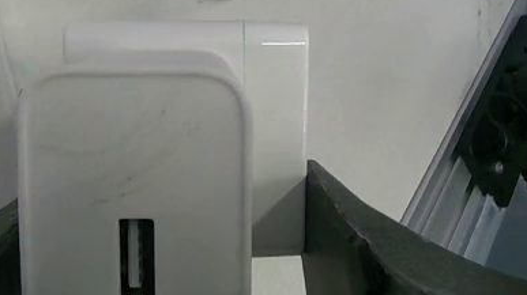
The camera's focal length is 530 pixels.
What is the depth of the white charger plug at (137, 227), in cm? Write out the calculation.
Real span ≈ 3.4 cm
Edge pixels: (21, 227), (249, 227)
Apparent span = 249 − 21 = 228 px
Distance from the camera = focal length × real span ÷ apparent span = 530 × 3.4 ÷ 228 = 7.9 cm
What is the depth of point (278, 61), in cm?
12.5
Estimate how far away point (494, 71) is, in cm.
45.4
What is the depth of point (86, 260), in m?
0.079
